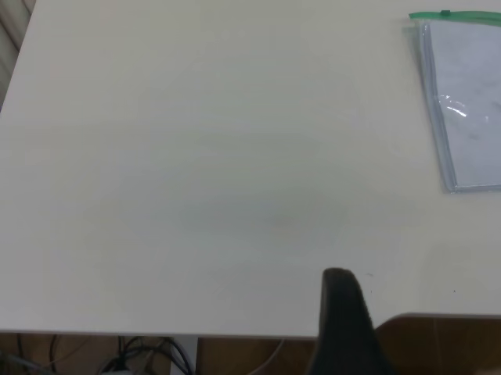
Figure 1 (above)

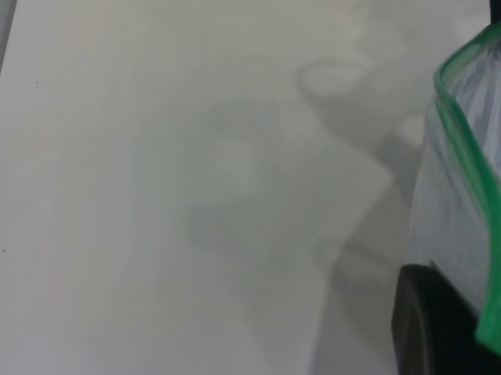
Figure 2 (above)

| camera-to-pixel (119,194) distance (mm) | 371 |
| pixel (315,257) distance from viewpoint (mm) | 332 |
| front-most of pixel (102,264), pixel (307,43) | pixel (102,264) |
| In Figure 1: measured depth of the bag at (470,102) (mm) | 555 |
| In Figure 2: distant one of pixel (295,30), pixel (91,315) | pixel (295,30) |
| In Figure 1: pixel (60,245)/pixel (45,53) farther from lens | pixel (45,53) |
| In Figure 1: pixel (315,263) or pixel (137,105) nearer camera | pixel (315,263) |
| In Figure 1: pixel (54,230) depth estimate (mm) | 498 |
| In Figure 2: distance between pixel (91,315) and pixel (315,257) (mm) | 159 |
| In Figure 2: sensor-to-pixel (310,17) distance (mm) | 432 |
